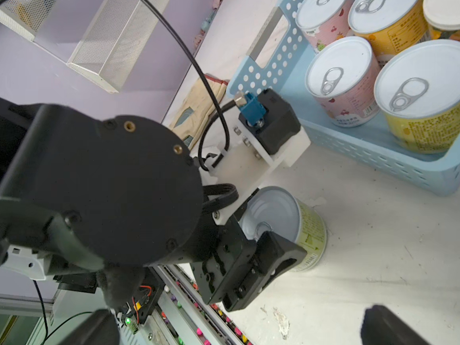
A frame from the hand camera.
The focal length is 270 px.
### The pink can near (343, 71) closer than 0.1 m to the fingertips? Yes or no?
no

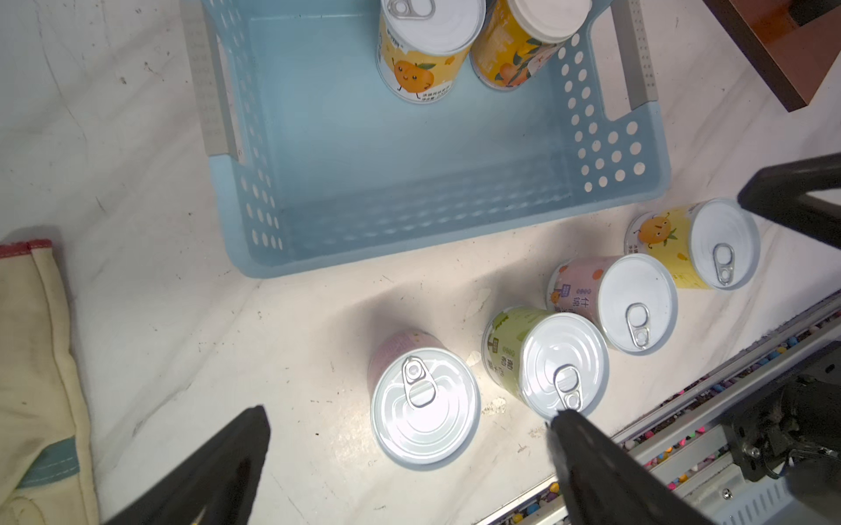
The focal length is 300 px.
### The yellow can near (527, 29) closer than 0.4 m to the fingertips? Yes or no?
yes

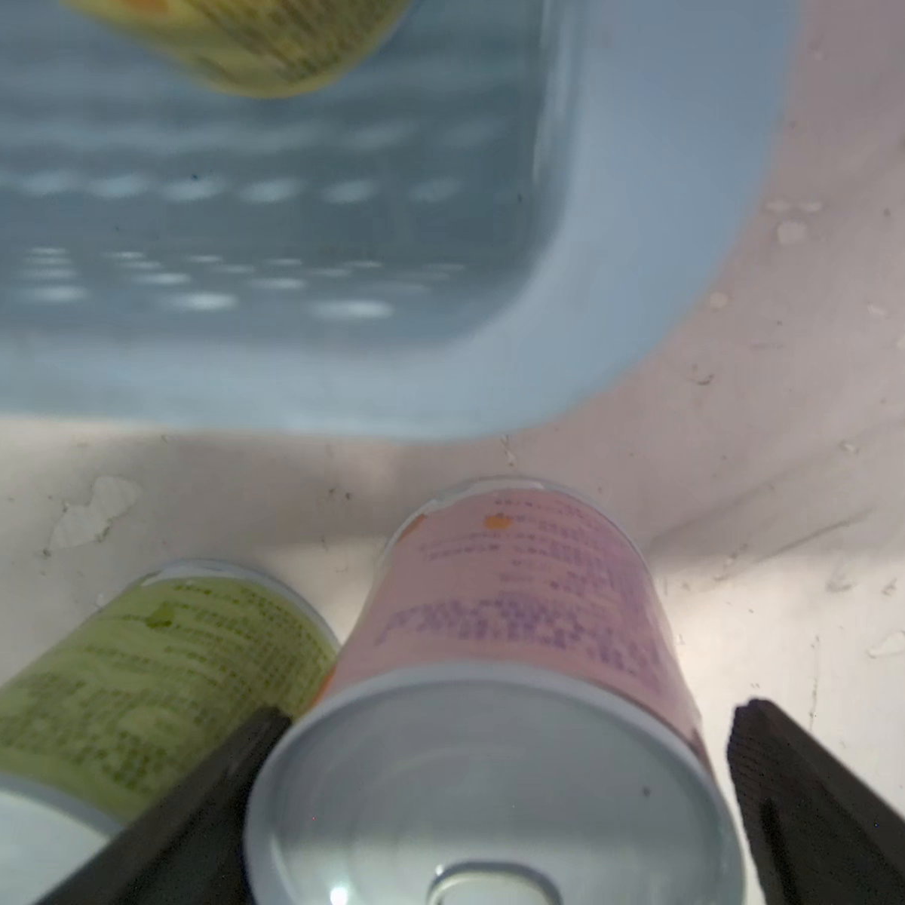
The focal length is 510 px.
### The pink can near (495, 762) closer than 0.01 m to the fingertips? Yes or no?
no

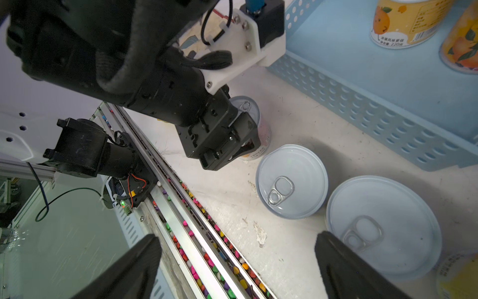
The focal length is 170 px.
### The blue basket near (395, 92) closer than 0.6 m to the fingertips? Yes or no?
yes

